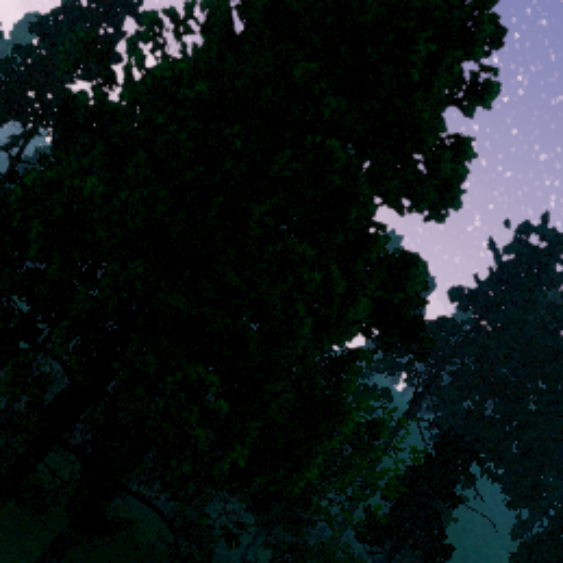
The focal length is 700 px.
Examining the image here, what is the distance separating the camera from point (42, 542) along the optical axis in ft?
157

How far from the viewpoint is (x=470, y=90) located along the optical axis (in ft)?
59.3

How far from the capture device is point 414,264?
17.7m

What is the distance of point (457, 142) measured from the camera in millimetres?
17854

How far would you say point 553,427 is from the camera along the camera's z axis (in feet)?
255

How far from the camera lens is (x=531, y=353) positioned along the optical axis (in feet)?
258
